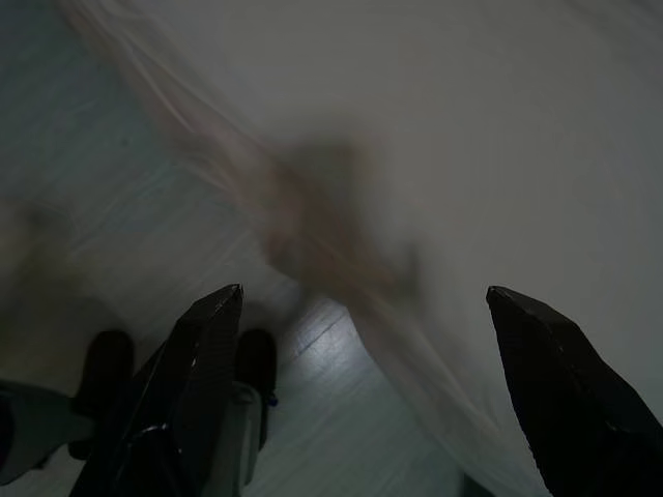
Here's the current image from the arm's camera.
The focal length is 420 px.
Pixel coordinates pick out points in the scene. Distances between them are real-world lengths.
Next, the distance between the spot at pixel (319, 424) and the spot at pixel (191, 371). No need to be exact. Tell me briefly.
Best guess: 65 cm.
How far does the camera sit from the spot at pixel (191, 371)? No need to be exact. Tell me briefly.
Approximately 7 cm.
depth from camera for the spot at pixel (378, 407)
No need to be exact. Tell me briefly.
Somewhere near 67 cm.
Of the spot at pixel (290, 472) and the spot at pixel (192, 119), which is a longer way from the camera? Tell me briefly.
The spot at pixel (290, 472) is the farther one.
